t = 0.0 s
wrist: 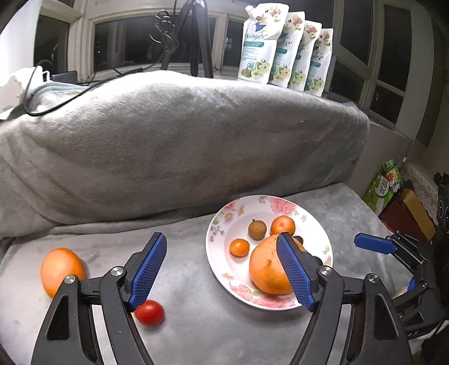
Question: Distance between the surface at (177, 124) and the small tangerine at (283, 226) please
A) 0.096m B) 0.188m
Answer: B

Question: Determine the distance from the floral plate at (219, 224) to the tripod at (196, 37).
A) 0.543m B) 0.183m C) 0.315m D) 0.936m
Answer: C

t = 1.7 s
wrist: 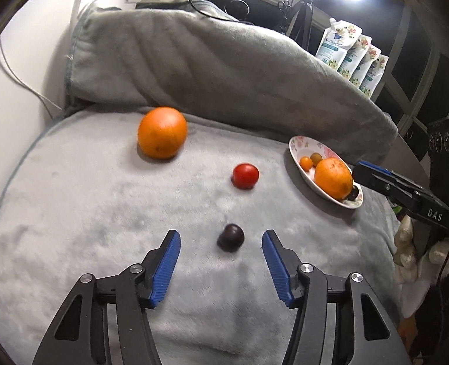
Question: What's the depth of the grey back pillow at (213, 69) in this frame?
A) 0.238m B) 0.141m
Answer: A

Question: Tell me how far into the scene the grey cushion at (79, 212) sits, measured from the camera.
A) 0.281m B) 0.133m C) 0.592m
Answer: B

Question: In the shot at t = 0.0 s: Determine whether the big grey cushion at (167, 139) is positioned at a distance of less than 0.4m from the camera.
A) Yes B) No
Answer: A

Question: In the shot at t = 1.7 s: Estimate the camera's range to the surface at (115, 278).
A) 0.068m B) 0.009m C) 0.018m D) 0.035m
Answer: A

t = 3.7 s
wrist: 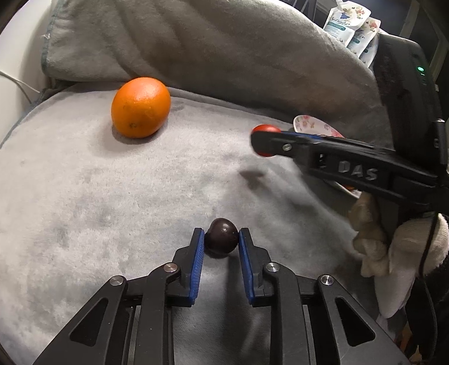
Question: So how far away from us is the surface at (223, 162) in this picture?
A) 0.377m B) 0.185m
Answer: B

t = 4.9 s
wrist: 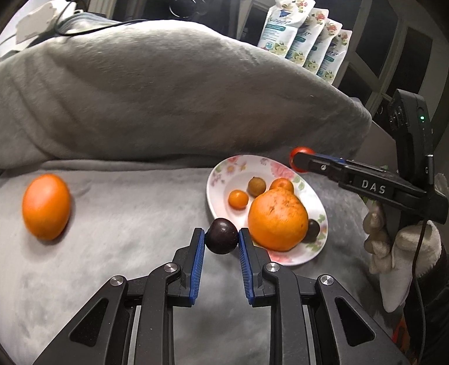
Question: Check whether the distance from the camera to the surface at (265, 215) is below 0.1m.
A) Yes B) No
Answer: B

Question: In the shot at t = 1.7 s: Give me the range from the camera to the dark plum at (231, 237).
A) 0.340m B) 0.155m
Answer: B

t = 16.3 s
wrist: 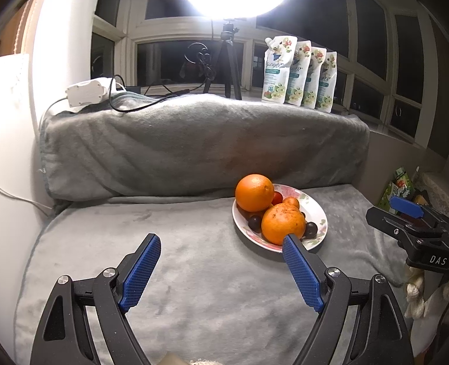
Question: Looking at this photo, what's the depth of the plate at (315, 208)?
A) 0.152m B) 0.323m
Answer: B

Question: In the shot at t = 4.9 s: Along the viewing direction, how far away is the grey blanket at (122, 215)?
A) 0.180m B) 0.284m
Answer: A

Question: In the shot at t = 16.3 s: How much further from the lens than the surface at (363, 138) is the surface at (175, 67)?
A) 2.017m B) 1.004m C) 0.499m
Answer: C

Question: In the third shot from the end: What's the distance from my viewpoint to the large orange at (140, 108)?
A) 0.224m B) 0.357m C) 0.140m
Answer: C

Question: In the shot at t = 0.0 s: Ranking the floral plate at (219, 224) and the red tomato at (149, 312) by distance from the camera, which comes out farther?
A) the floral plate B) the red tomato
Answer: A

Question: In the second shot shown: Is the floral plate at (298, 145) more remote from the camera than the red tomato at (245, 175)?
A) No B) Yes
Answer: B

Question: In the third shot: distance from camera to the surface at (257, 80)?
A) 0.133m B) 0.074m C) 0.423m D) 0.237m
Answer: D

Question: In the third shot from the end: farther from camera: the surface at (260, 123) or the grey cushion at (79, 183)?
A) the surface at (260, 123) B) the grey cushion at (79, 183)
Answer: A

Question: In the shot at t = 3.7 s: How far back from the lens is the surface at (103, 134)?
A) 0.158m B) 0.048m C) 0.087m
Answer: A

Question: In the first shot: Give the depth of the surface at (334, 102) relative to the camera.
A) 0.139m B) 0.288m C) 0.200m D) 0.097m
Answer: B

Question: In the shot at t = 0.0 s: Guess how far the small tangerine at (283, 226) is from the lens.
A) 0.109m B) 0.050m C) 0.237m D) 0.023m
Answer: C

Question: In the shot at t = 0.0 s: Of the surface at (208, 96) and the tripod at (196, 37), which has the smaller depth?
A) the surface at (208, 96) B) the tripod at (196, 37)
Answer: A

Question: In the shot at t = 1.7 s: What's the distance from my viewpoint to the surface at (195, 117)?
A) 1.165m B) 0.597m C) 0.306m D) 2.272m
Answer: C

